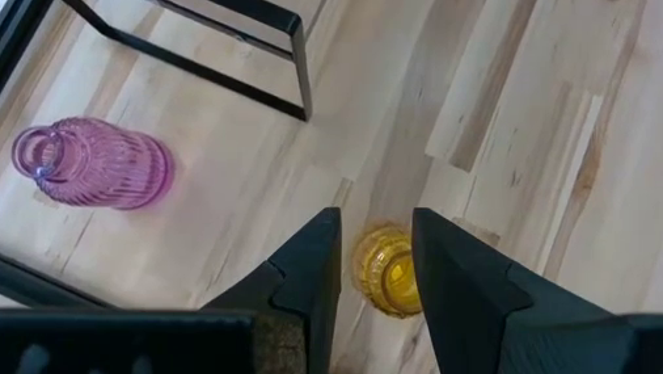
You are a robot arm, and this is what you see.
If this photo were mirrored left-to-right, would the purple vase seen at <97, 164> appear on the right or left of the yellow vase seen at <383, 261>?
=> right
Which side edge of the image, left or right, would the purple vase seen at <97, 164> reach first if pushed sideways along the shortest route out?
=> left
